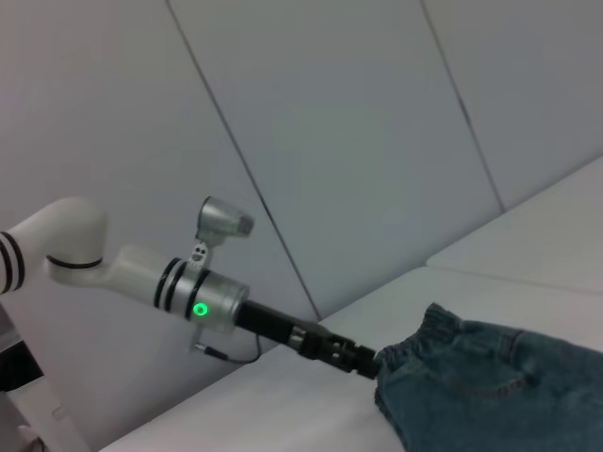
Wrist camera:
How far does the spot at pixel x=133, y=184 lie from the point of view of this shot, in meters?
about 0.779 m

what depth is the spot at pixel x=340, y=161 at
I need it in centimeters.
about 84.9 cm

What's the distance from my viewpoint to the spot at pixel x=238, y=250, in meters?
about 0.827 m

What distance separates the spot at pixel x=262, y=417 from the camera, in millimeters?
about 669 mm

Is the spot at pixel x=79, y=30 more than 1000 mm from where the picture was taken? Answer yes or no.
no

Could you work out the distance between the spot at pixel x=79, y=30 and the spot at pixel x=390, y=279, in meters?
about 0.566 m

